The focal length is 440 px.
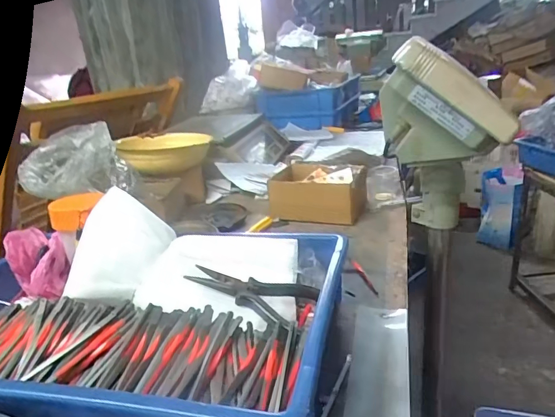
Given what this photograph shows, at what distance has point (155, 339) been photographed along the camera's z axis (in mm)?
372

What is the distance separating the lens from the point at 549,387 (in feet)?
3.821

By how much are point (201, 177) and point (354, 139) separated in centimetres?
54.7

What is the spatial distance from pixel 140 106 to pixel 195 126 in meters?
0.176

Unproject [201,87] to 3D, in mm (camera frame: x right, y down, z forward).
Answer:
(-238, -377, 1372)

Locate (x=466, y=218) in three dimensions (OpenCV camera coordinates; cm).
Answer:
(94.1, 4.9, 218.7)

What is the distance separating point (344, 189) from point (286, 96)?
712 mm

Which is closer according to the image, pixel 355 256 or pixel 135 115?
pixel 355 256

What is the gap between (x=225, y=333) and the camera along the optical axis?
1.201ft

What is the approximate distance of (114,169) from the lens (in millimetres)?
708

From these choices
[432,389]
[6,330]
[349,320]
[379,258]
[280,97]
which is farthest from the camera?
[280,97]

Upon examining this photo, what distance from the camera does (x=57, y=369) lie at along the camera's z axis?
0.365 m

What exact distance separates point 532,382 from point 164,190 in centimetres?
110.4

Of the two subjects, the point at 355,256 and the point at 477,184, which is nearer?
the point at 355,256

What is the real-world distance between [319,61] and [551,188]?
3.104 feet

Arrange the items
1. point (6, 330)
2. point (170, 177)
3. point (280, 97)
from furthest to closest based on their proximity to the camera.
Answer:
point (280, 97) > point (170, 177) > point (6, 330)

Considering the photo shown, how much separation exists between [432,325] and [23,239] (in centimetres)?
125.4

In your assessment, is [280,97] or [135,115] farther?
[280,97]

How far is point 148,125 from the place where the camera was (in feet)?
3.760

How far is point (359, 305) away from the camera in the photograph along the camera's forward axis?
49.8cm

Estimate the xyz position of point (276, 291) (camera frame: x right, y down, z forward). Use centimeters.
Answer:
(-0.1, 9.1, 48.1)

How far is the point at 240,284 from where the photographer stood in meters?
0.474

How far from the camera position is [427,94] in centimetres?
46.8
